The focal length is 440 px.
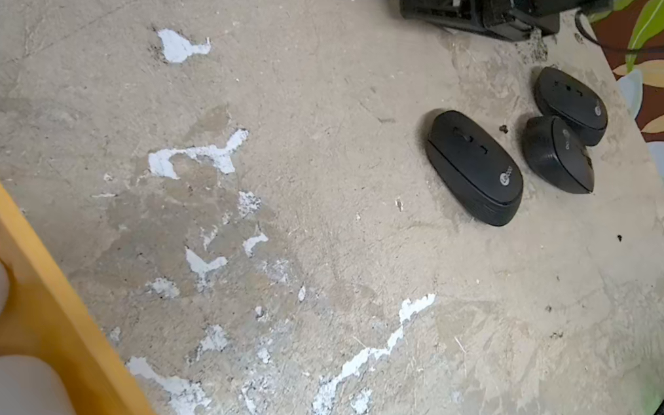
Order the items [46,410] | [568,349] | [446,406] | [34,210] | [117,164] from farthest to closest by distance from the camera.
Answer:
[568,349] > [446,406] > [117,164] > [34,210] > [46,410]

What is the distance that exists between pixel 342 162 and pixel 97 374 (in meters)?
0.192

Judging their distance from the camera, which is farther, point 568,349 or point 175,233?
point 568,349

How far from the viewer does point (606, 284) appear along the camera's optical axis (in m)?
0.406

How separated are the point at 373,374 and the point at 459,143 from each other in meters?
0.174

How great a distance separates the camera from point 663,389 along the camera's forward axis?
39.7 cm

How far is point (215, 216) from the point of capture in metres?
0.252

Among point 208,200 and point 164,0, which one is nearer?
point 208,200

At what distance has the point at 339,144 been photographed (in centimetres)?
30.9

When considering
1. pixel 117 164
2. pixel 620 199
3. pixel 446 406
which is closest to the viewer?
pixel 117 164

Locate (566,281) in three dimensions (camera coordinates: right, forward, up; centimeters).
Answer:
(21.3, 37.8, -6.3)

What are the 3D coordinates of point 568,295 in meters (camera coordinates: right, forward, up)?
(0.213, 0.374, -0.074)

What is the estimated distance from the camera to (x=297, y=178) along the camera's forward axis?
28.5cm

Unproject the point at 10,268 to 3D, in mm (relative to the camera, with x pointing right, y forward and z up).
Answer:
(-128, 189, -23)

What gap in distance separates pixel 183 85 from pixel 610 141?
0.477 m

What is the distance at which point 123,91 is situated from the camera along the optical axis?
25.3cm

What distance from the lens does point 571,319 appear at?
0.366m

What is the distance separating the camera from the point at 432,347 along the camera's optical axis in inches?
11.40

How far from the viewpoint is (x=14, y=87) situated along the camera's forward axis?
229 mm

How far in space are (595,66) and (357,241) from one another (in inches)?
17.66

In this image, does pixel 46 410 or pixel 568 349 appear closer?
pixel 46 410

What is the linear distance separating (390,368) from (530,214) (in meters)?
0.204

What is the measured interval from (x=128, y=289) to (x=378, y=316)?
14.3 centimetres
